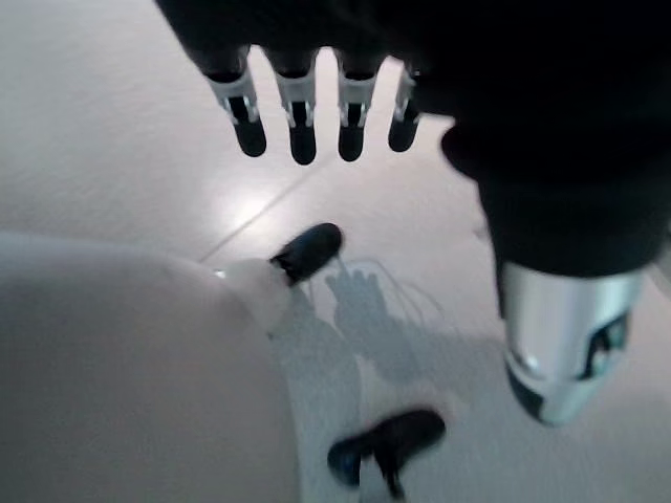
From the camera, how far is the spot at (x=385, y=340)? About 54.2 centimetres.
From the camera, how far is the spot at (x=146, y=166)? About 55.4 centimetres.
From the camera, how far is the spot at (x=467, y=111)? About 9.0 centimetres.
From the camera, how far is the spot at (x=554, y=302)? About 14.9 centimetres.
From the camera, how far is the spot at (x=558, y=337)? About 16.6 centimetres.
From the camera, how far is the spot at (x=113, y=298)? About 14.2 centimetres.
